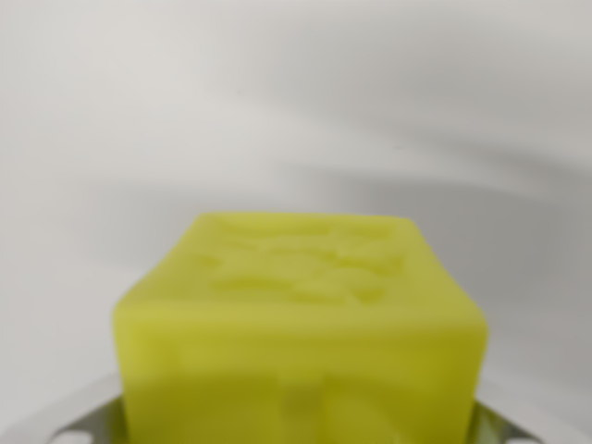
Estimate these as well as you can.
**How distant is the surface at (522, 291) from the surface at (537, 131)?
(A) 10.8 cm (B) 7.3 cm**
B

**In this picture, how far from the camera is the surface at (479, 67)?
(A) 18.8 cm (B) 32.8 cm**
A

**Where along the depth axis is the surface at (500, 116), counting from the camera?
(A) 33.3 cm (B) 11.3 cm (C) 19.4 cm**
C

**Quick one: depth of the surface at (313, 178)?
(A) 20.1 cm (B) 30.1 cm**
A

**What is the distance between the camera and the surface at (339, 84)?
(A) 19.0 cm (B) 8.7 cm (C) 4.0 cm (D) 41.5 cm**
A

**What's the camera's distance to the surface at (522, 291)?
(A) 36.9 cm (B) 7.5 cm (C) 21.7 cm (D) 12.7 cm**
C

**camera to the surface at (537, 131) distance pls
(A) 19.6 cm (B) 13.7 cm**
A

